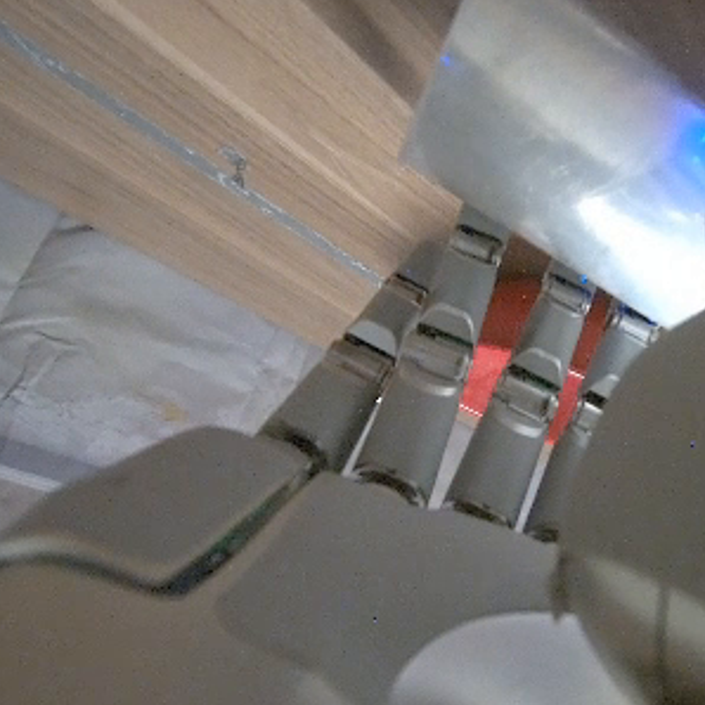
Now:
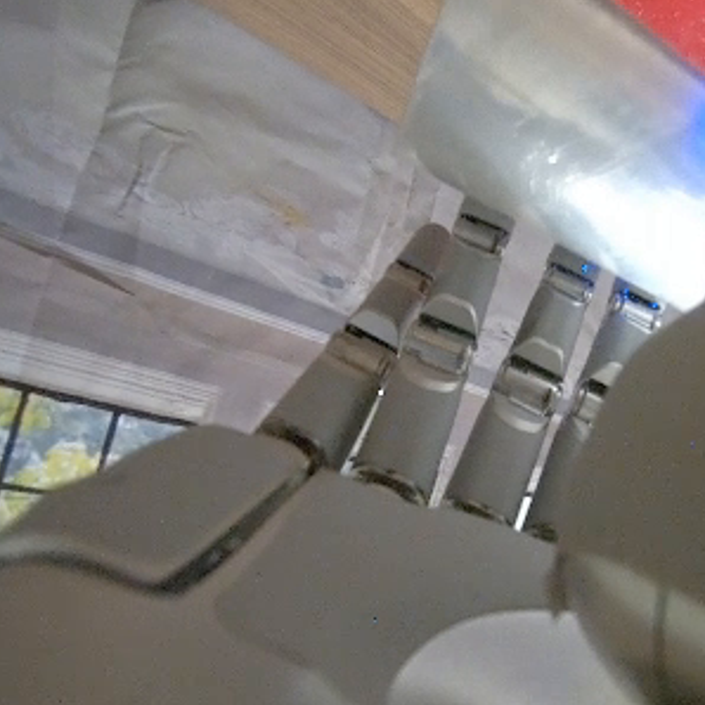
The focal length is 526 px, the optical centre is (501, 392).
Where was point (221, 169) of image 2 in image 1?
[107, 372]
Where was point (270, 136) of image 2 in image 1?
[162, 342]
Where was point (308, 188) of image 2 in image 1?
[193, 386]
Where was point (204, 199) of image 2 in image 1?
[85, 399]
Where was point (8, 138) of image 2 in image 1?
out of view
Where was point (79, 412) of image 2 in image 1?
out of view
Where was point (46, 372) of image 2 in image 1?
out of view
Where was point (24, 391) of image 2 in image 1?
out of view
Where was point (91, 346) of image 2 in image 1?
out of view
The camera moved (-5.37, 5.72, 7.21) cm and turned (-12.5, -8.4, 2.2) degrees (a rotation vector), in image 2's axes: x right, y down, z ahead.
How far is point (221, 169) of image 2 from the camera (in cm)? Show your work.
Match in image 1: (107, 372)
Lens distortion: small, but non-square pixels can throw off triangulation
Depth ≈ 42.4 cm
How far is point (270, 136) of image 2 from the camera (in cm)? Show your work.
Match in image 1: (162, 342)
Lens distortion: small, but non-square pixels can throw off triangulation
Depth ≈ 44.3 cm
